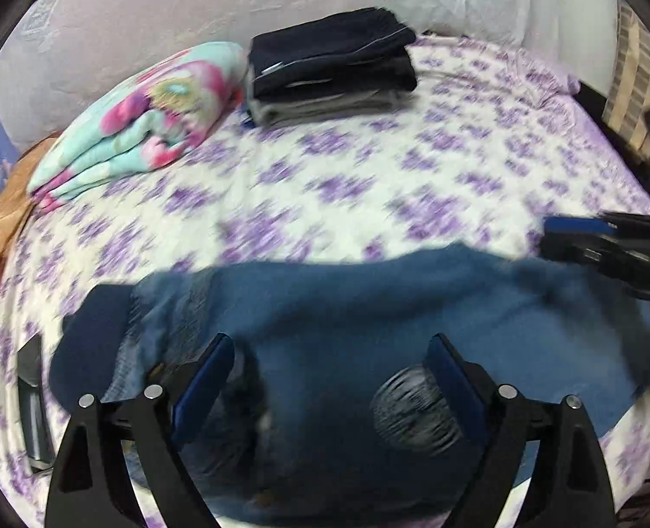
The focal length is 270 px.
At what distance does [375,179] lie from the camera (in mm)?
258

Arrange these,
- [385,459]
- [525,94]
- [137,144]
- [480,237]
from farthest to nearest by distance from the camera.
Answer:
[525,94]
[137,144]
[480,237]
[385,459]

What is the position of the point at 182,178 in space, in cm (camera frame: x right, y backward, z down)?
(-16.2, -25.9, -9.7)

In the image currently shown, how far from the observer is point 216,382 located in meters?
0.085

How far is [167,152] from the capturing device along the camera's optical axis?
0.936 ft

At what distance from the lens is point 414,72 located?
30.7 centimetres

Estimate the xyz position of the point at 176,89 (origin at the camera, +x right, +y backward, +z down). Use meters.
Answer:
(-0.199, -0.255, -0.233)

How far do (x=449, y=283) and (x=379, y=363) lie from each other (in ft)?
0.212

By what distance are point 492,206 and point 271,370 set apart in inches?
9.74

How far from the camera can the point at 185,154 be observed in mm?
304

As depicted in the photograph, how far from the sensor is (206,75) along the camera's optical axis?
1.030 feet

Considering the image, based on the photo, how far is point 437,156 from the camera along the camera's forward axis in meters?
0.281

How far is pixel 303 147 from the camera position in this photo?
0.301m

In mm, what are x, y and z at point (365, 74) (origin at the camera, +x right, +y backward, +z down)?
(56, -299, -265)

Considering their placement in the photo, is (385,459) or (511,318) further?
(511,318)

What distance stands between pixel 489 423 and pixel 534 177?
356 mm

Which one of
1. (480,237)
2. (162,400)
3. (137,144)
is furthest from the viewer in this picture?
(137,144)

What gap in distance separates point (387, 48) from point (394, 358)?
1.264 ft

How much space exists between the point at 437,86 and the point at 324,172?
396 mm

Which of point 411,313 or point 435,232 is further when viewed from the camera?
point 435,232

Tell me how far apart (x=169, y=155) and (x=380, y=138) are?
0.919 ft

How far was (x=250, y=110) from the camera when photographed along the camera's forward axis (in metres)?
0.333

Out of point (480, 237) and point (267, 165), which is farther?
point (267, 165)
